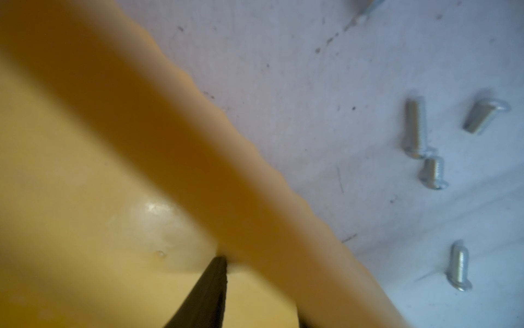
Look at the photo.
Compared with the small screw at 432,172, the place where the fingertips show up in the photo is lower.
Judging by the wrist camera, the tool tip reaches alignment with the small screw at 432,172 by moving up.
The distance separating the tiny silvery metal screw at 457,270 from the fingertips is 11.6 cm.
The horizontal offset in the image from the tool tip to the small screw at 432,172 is 8.5 cm to the right.
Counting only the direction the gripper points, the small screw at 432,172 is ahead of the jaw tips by 1.7 cm.
